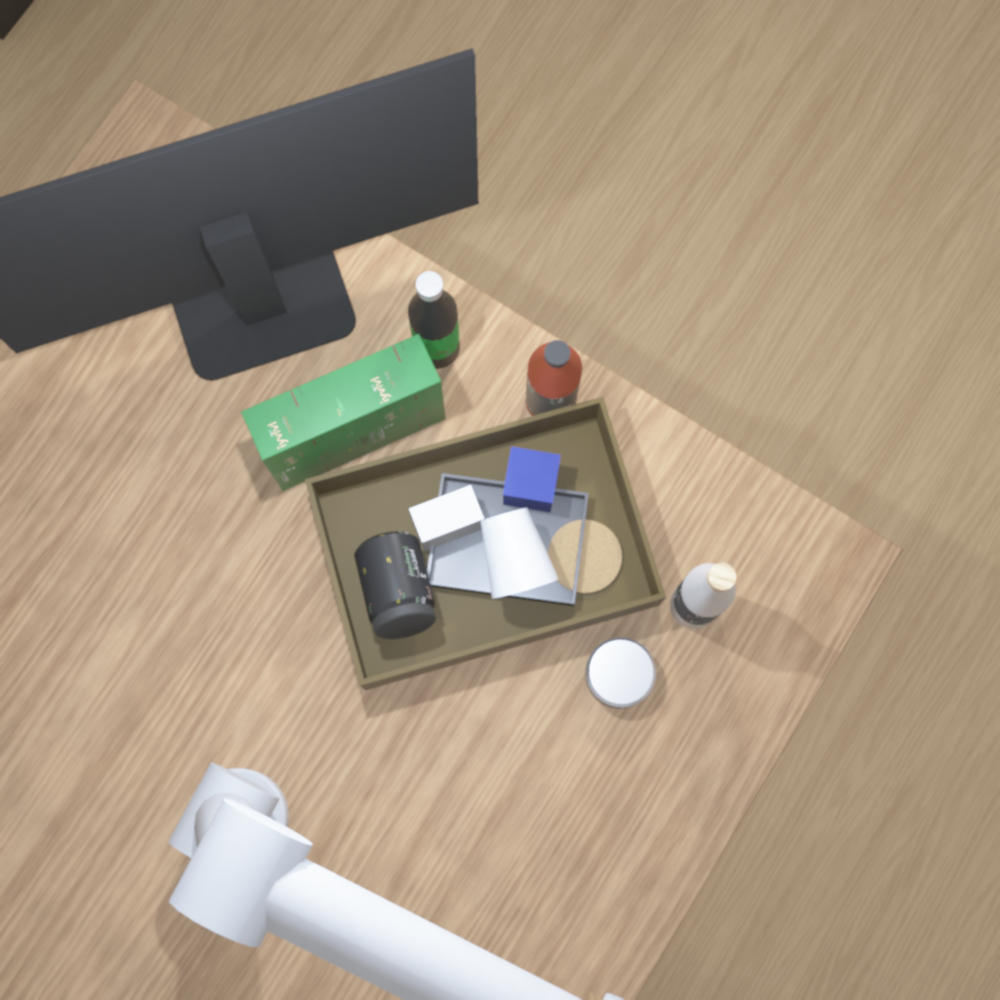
Tell me if the can seen at column 620, row 673 would slide into a 0.052 metres opening without touching the sides.
A. Yes B. No
Answer: B
What's the distance to the coaster seen at column 592, row 557 from the camera position?
A. 1.8 metres B. 0.9 metres
Answer: A
Give me the range from the camera to the monitor seen at column 242, row 220.
A. 1.1 metres B. 1.6 metres
Answer: B
